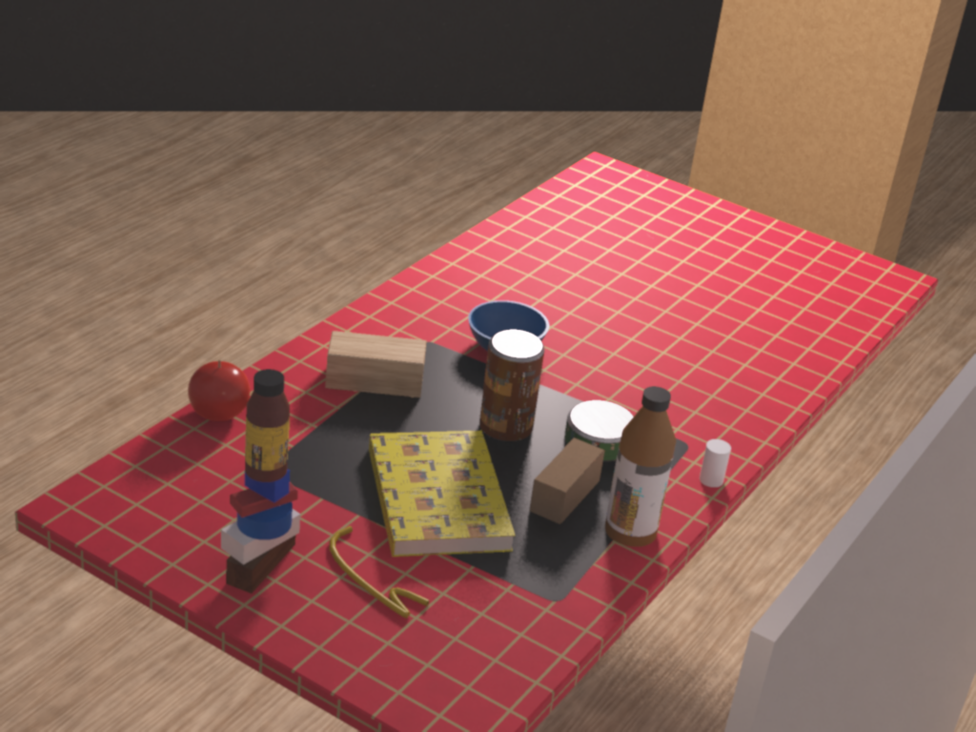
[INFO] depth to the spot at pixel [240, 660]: 1.60 meters.
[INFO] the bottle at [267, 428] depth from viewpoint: 1.57 meters.
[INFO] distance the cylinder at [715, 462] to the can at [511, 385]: 0.25 meters.
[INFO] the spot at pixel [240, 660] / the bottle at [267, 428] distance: 0.24 meters.
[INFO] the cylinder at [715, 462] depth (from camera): 1.87 meters.
